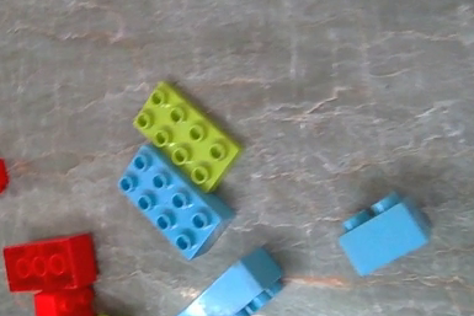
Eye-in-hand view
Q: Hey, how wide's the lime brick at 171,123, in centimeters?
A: 3.2 cm.
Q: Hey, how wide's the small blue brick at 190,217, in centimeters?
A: 3.1 cm.
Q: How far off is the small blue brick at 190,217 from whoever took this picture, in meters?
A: 0.260 m.
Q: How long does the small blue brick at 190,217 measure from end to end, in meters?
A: 0.065 m.
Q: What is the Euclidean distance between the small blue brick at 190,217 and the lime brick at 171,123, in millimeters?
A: 54 mm.
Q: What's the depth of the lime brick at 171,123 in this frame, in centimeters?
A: 27.4 cm.
